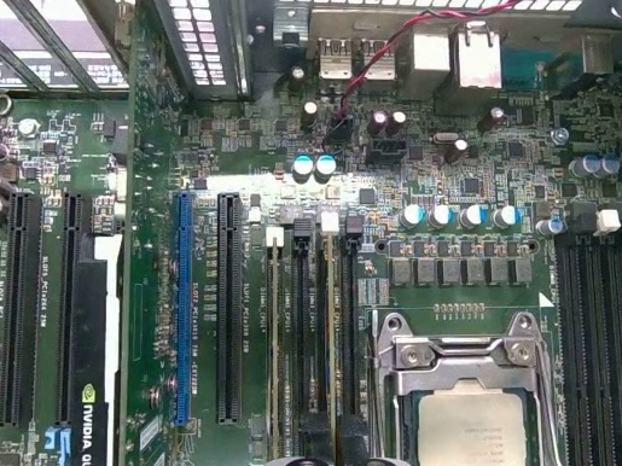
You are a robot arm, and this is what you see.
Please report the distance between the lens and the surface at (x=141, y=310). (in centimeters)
13.5 cm.
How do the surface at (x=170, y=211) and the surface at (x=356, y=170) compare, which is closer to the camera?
The surface at (x=170, y=211).
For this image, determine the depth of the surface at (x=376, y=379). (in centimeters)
19.0 cm.
